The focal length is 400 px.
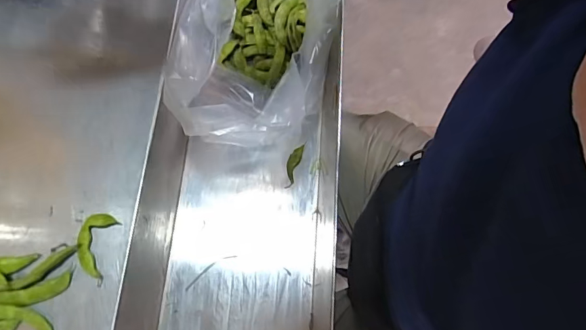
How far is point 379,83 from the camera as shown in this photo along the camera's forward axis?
4.203 ft

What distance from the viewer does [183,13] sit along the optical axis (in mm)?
506

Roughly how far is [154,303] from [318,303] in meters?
0.216

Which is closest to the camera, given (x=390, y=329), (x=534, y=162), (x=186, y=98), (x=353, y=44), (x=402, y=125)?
(x=534, y=162)

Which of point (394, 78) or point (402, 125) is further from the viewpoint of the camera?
point (394, 78)

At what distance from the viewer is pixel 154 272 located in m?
0.533

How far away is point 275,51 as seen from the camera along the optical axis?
632 mm

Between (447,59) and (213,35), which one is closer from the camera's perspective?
(213,35)

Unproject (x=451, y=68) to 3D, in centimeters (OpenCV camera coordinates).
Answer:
(51.6, -31.5, 130.2)

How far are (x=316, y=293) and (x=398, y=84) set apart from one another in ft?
3.018

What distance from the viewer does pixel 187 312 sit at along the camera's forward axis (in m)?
0.525

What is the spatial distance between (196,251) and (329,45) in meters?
0.329

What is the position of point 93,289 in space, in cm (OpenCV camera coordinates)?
(-19.3, 12.1, 38.8)

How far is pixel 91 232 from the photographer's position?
403 millimetres

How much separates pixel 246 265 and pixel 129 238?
0.190 metres

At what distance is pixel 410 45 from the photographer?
4.318 ft

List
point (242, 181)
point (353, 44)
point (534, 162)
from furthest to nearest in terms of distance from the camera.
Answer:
point (353, 44)
point (242, 181)
point (534, 162)

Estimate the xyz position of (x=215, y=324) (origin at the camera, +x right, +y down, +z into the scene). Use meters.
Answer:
(-0.102, 0.208, 0.524)

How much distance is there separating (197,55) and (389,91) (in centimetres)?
89.9

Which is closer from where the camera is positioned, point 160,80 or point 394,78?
point 160,80

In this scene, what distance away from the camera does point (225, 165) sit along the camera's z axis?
23.24 inches

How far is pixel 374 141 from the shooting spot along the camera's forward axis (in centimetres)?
64.5

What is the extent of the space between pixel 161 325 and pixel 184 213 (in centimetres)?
14.8
